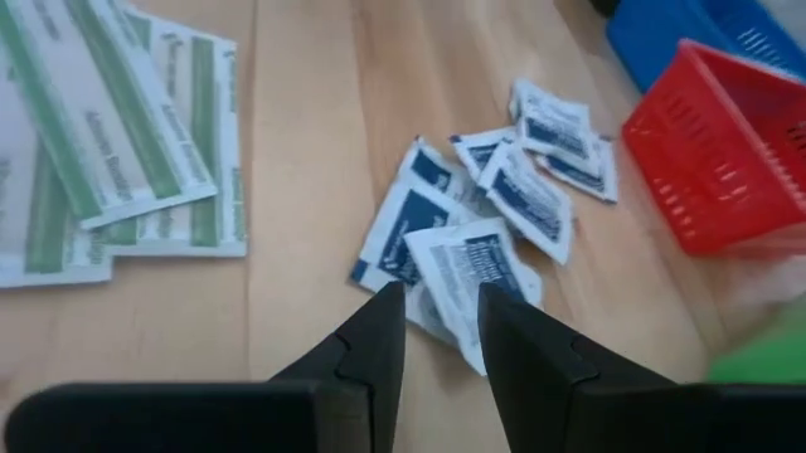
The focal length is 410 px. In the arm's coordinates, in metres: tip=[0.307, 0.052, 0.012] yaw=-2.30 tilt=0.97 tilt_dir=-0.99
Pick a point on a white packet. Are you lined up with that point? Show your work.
White packet: pixel (462, 253)
Going straight down, the gripper lands at: (404, 330)
Offset right in the picture ~ 0.021 m
Offset up in the picture ~ 0.031 m
Picture right, in the arm's axes = (cos(yaw), sin(yaw)) = (cos(-2.30), sin(-2.30)) = (-0.666, -0.746)
Picture up, in the arm's axes = (-sin(yaw), cos(yaw)) = (0.746, -0.666)
Move = offset right * picture right + offset up * picture up = 0.021 * (-0.666, -0.746) + 0.031 * (0.746, -0.666) = (0.009, -0.036) m
New position = tip + move = (0.307, 0.052) + (0.009, -0.036) = (0.316, 0.016) m
Length of the move = sqrt(0.009**2 + (-0.036)**2) = 0.037 m
Lined up (within 0.02 m)? 0.037 >= 0.02, so no
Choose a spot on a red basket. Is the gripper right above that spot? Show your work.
Red basket: pixel (714, 126)
Going straight down, the gripper lands at: (404, 330)
Offset right in the picture ~ 0.148 m
Offset up in the picture ~ 0.108 m
Picture right, in the arm's axes = (cos(yaw), sin(yaw)) = (cos(-2.30), sin(-2.30)) = (-0.666, -0.746)
Picture up, in the arm's axes = (-sin(yaw), cos(yaw)) = (0.746, -0.666)
Move = offset right * picture right + offset up * picture up = 0.148 * (-0.666, -0.746) + 0.108 * (0.746, -0.666) = (-0.018, -0.182) m
New position = tip + move = (0.307, 0.052) + (-0.018, -0.182) = (0.289, -0.130) m
Length of the move = sqrt((-0.018)**2 + (-0.182)**2) = 0.183 m
Lined up (within 0.02 m)? 0.183 >= 0.02, so no
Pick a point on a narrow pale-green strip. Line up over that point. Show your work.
Narrow pale-green strip: pixel (63, 150)
Going straight down, the gripper lands at: (404, 330)
Offset right in the picture ~ -0.105 m
Offset up in the picture ~ 0.035 m
Picture right, in the arm's axes = (cos(yaw), sin(yaw)) = (cos(-2.30), sin(-2.30)) = (-0.666, -0.746)
Picture up, in the arm's axes = (-sin(yaw), cos(yaw)) = (0.746, -0.666)
Move = offset right * picture right + offset up * picture up = -0.105 * (-0.666, -0.746) + 0.035 * (0.746, -0.666) = (0.096, 0.055) m
New position = tip + move = (0.307, 0.052) + (0.096, 0.055) = (0.403, 0.107) m
Length of the move = sqrt(0.096**2 + 0.055**2) = 0.111 m
Lined up already (within 0.02 m)? 0.111 >= 0.02, so no
